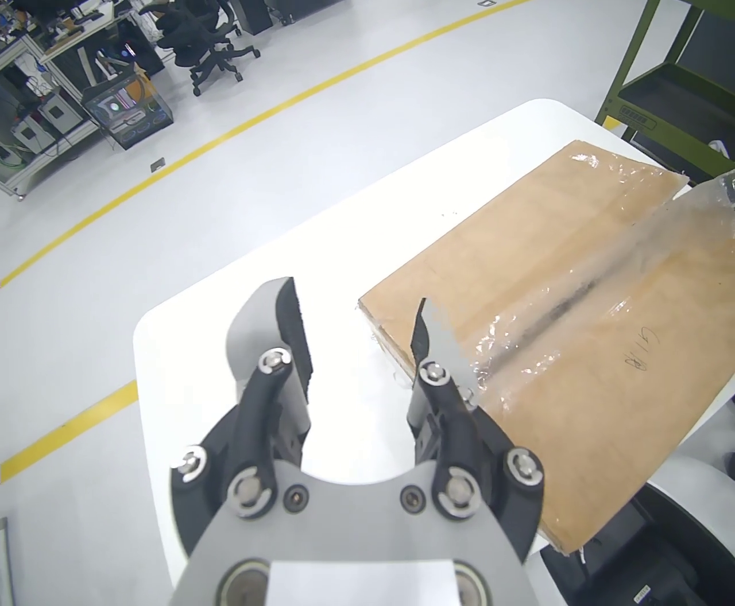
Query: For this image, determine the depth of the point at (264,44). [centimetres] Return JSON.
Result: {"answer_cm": 248.1}
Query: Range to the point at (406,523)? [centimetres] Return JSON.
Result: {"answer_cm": 5.8}
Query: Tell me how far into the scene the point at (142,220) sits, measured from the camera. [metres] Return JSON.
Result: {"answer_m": 1.673}
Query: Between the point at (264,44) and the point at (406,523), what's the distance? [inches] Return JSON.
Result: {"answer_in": 143.8}
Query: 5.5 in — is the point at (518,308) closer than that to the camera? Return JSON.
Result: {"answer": false}
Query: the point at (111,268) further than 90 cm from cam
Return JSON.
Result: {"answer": true}
